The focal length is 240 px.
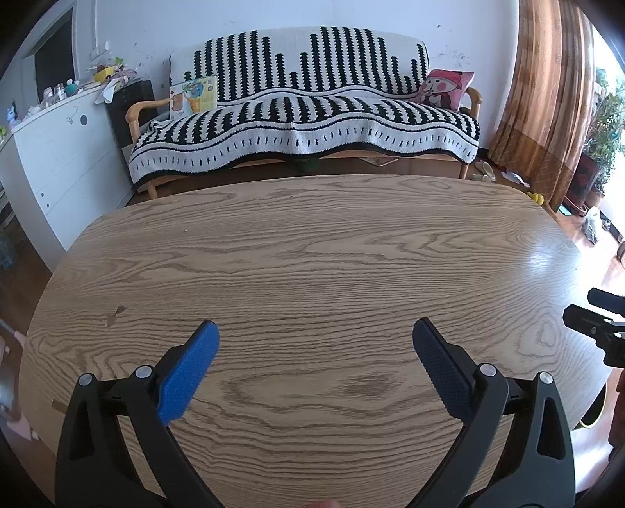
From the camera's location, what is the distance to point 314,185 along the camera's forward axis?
0.424m

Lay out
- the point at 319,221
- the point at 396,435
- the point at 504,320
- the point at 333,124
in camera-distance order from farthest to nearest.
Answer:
the point at 333,124 > the point at 319,221 > the point at 504,320 > the point at 396,435

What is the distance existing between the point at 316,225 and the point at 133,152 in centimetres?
97.0

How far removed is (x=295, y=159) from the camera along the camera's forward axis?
0.880 metres

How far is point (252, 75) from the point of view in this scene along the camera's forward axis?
1.041 m

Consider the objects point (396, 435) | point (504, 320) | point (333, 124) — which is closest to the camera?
point (396, 435)

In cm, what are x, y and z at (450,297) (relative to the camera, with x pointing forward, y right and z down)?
(24.8, 16.2, 5.3)

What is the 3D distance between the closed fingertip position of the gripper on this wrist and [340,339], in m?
0.108

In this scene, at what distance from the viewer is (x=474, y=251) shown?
0.301 m

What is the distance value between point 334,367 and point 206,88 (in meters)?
1.444

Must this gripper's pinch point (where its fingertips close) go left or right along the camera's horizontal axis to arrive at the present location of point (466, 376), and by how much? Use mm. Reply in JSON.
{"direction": "right", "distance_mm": 53}

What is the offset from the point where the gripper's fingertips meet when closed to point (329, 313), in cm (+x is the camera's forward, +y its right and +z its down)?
(11.4, 1.6, 2.8)

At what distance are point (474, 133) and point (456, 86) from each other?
26.8cm

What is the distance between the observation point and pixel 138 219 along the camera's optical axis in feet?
1.255

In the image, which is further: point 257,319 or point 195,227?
point 195,227

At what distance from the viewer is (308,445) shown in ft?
0.495

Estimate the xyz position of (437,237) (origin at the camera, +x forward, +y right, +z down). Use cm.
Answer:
(32.4, 18.5, -2.4)

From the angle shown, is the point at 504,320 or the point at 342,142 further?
the point at 342,142

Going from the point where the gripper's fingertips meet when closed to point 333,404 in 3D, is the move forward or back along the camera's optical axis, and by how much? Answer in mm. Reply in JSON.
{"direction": "forward", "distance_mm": 47}

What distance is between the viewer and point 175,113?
3.391ft

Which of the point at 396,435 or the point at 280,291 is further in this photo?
the point at 280,291

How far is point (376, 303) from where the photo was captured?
0.251 meters

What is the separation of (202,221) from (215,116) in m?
0.719

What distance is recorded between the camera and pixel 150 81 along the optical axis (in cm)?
104.5

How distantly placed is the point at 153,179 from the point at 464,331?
114.6 centimetres

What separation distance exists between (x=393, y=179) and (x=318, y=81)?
1048 mm

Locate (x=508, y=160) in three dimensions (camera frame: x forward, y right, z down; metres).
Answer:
(1.506, 1.753, -0.841)
